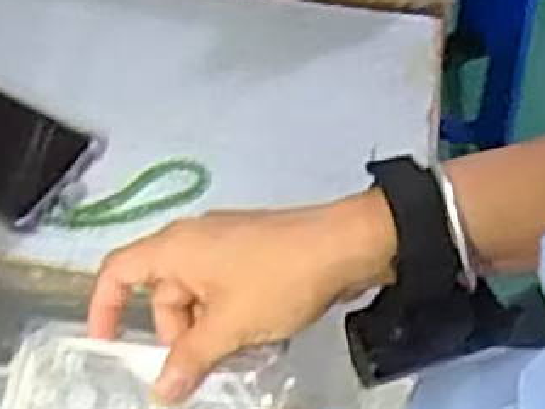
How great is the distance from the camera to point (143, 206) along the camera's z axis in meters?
0.640

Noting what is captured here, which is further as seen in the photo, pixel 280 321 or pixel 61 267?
pixel 61 267

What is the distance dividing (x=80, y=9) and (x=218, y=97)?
0.120 meters

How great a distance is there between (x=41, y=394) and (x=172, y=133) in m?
0.243

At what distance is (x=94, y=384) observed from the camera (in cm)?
48.8

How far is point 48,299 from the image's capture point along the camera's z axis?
1.996 feet

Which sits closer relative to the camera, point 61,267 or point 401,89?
point 61,267

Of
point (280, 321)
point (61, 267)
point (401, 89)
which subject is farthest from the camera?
point (401, 89)

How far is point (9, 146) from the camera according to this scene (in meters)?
0.649

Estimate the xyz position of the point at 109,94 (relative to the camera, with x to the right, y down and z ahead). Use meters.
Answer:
(-0.108, -0.073, 0.691)

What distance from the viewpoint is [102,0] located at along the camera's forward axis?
73.4cm

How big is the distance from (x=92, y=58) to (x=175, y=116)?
2.82 inches

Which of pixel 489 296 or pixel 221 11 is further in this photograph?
pixel 221 11

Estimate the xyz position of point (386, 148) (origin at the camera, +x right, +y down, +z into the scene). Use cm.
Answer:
(7.4, -3.7, 69.0)

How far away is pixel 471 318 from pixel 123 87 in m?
0.325

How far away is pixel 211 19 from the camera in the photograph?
0.737 meters

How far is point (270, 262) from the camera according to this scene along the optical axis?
44.8 centimetres

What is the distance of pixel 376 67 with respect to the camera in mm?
713

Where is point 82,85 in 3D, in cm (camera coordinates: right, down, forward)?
(-12.6, -7.9, 68.9)

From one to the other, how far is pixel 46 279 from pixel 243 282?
0.667 feet

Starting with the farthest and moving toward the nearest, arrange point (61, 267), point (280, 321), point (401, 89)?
point (401, 89)
point (61, 267)
point (280, 321)

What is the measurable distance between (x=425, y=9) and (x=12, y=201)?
12.55 inches

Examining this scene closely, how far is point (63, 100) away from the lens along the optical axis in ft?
2.239
